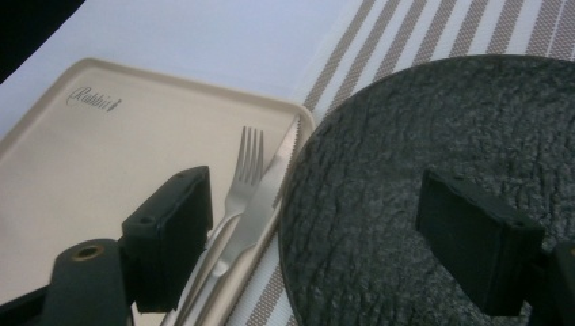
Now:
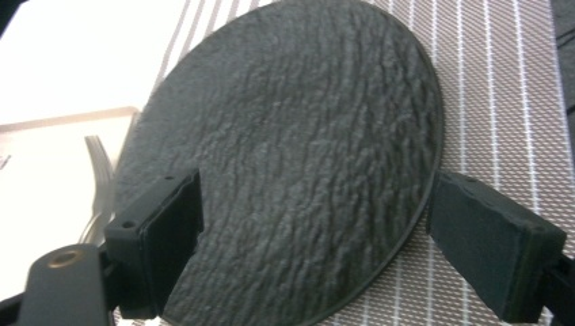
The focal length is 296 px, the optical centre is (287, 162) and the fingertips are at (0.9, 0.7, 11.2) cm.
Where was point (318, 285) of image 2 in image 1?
out of view
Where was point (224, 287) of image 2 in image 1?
out of view
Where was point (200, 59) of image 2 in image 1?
[404, 86]
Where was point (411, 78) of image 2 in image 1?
out of view
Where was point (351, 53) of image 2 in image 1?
out of view
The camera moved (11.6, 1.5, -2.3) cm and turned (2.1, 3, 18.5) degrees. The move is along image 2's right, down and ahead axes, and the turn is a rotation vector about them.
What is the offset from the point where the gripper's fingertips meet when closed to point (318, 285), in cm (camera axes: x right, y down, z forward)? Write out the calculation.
Same point in image 1: out of view, so can't triangulate
Estimated depth ≈ 12.9 cm
Right of the camera = (x - centre x) × depth / focal length = (318 - 287) × 12.9 / 296 = 1.4 cm
Down from the camera = (y - centre y) × depth / focal length = (285 - 162) × 12.9 / 296 = 5.4 cm
From the fingertips = (right, down, depth) - fingertips = (1.4, 5.4, 12.9) - (0.9, 0.7, 11.2) = (0.5, 4.7, 1.7) cm
Between the fingers? no
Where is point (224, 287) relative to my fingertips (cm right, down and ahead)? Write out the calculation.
Same point in image 1: out of view, so can't triangulate
Estimated depth ≈ 15.2 cm
Right of the camera = (x - centre x) × depth / focal length = (224 - 287) × 15.2 / 296 = -3.2 cm
Down from the camera = (y - centre y) × depth / focal length = (287 - 162) × 15.2 / 296 = 6.4 cm
From the fingertips = (right, down, depth) - fingertips = (-3.2, 6.4, 15.2) - (0.9, 0.7, 11.2) = (-4.1, 5.7, 4.0) cm
Between the fingers? no
